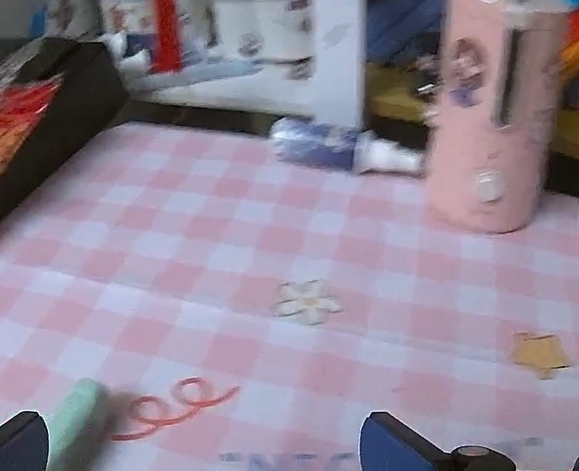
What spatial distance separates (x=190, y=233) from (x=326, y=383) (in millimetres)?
152

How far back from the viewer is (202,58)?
0.628m

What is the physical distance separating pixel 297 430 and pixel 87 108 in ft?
1.183

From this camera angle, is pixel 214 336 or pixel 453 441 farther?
pixel 214 336

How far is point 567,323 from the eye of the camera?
32.5 cm

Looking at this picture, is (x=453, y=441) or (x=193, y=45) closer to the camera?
(x=453, y=441)

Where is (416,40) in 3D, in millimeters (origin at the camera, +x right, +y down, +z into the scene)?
(117, -174, 488)

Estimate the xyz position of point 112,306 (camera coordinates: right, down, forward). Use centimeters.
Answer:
(-10.5, 4.2, 33.0)

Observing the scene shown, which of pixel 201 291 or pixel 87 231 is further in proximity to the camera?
pixel 87 231

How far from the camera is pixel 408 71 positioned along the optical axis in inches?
20.51

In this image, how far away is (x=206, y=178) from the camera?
1.456ft

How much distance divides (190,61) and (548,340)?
47.5cm

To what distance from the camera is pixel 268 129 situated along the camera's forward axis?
52.9cm

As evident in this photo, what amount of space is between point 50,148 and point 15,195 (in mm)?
55

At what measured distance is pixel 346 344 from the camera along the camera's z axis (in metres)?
0.310

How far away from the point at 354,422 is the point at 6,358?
0.195 meters

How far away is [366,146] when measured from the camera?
436mm

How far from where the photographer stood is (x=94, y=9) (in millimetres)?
670

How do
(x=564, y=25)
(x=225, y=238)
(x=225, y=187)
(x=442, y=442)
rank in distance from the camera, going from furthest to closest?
(x=225, y=187), (x=225, y=238), (x=564, y=25), (x=442, y=442)

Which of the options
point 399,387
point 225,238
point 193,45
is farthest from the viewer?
point 193,45

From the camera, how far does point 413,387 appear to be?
0.942ft

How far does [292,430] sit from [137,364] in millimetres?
92

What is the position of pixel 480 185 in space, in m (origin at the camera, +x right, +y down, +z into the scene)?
(0.129, -0.035, 0.373)
